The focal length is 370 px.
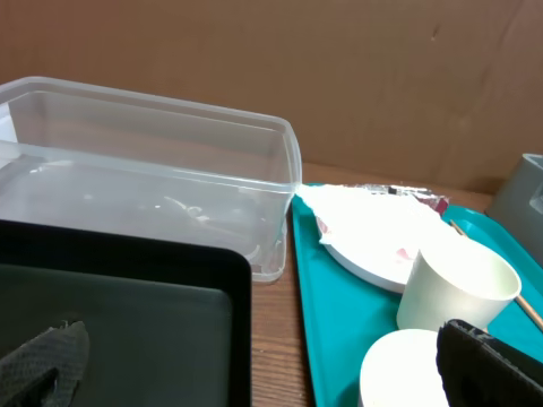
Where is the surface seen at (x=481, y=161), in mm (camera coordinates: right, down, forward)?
(358, -72, 630)

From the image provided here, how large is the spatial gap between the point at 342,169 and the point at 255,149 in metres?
0.218

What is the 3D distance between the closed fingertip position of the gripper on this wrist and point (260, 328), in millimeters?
222

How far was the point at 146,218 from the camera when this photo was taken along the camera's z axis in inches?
12.82

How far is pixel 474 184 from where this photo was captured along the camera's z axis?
25.75 inches

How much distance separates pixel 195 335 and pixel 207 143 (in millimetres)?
251

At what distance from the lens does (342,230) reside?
1.319 feet

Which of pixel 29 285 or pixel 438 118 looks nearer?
pixel 29 285

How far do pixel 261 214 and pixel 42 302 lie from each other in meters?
0.188

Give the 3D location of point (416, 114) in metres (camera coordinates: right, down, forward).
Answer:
(0.231, -0.142, 0.588)

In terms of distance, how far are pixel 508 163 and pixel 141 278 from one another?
62.1 cm

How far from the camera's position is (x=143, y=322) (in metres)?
0.283

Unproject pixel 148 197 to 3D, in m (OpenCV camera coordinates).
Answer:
(-0.105, -0.005, 0.313)

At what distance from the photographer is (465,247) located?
314 mm

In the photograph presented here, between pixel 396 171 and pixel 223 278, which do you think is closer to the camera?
pixel 223 278

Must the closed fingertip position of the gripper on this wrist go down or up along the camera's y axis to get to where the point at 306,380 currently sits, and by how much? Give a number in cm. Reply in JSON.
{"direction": "down", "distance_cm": 9.8}

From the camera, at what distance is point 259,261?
35.5 cm

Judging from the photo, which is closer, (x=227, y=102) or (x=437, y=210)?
(x=437, y=210)

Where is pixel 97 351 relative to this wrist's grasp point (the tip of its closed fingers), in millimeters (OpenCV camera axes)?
(-120, 70, 160)

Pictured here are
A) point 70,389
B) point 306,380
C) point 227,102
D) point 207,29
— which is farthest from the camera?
point 227,102

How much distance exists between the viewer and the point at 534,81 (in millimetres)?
560

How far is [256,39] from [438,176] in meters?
0.385

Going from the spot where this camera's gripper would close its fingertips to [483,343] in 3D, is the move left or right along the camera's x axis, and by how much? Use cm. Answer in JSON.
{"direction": "right", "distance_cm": 4.8}

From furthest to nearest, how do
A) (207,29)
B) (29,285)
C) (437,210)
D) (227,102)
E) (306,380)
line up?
(227,102), (207,29), (437,210), (29,285), (306,380)

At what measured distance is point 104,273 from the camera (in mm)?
316

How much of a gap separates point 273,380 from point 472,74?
527mm

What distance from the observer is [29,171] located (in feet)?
0.971
